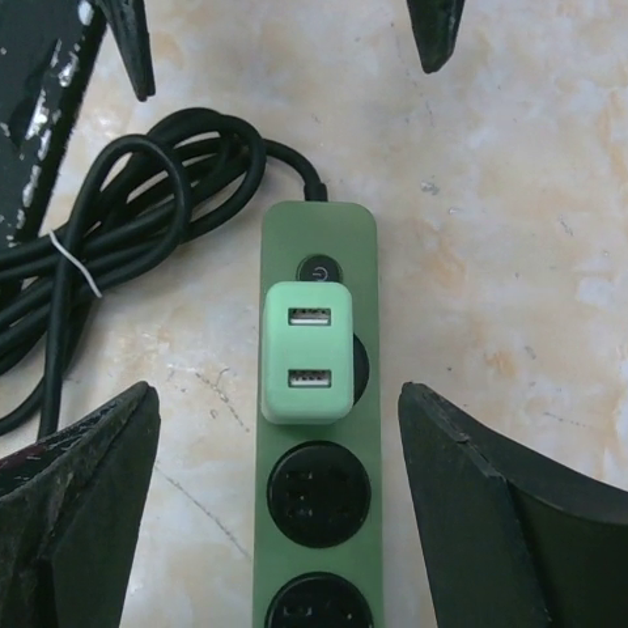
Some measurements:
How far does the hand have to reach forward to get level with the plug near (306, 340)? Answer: Estimated 0.8 inches.
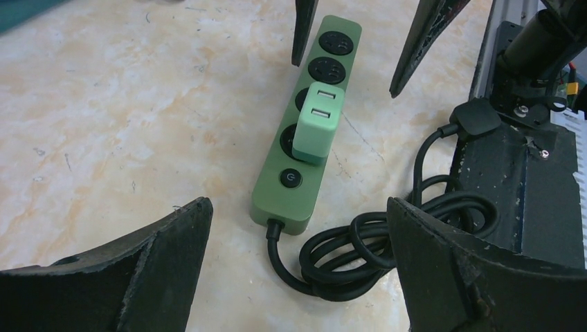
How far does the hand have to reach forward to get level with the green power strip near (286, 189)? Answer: Estimated 1.8 inches.
